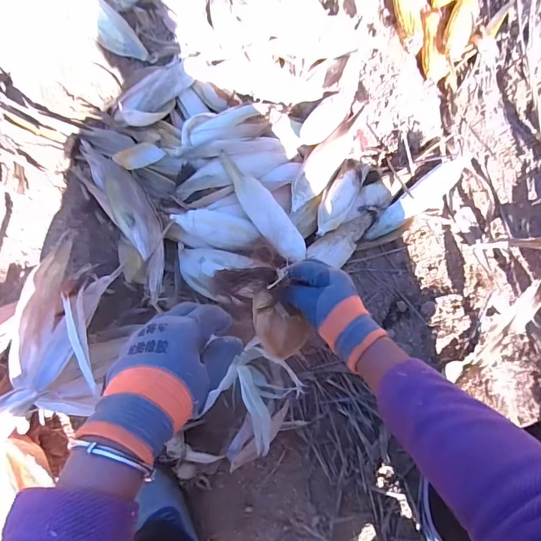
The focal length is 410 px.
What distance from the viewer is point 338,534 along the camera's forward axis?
2.113 feet

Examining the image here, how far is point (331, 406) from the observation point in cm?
71.3

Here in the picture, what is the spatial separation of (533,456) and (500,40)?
2.801 ft

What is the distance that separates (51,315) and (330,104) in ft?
2.023

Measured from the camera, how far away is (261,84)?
866mm

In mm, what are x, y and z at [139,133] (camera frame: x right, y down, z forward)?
(-255, -267, 799)

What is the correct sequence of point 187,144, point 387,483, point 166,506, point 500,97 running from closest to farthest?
point 166,506
point 387,483
point 187,144
point 500,97

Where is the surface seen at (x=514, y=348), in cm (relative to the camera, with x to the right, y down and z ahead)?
(42.6, 13.7, 71.7)

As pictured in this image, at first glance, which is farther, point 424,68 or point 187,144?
point 424,68

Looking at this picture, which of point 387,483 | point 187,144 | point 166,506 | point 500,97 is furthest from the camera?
point 500,97

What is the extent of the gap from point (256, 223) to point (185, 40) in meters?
0.495

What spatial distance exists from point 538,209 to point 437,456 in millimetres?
630

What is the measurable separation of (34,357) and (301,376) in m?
0.415

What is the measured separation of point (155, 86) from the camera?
2.671 ft

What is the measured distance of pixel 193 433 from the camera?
0.683m

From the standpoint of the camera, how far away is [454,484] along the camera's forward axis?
12.98 inches

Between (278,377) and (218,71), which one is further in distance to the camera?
(218,71)

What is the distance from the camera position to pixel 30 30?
0.918 m

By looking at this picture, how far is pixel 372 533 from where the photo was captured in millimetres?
662

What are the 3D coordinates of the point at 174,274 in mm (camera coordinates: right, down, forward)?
(-175, 7, 750)

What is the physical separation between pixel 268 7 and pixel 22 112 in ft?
1.872

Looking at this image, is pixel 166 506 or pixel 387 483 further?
pixel 387 483

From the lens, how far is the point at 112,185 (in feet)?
2.331
